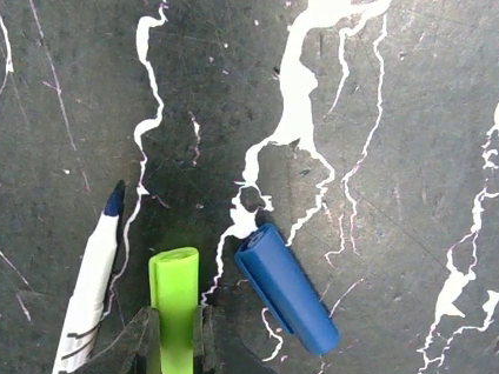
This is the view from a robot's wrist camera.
Q: In the image, which direction should the green cap at pixel x=173, y=265 be nudged to increase its distance from the blue cap at pixel x=266, y=260, right or left?
A: left
Q: Is it untrue that the blue cap at pixel x=266, y=260 is not right of the green cap at pixel x=173, y=265?
A: yes
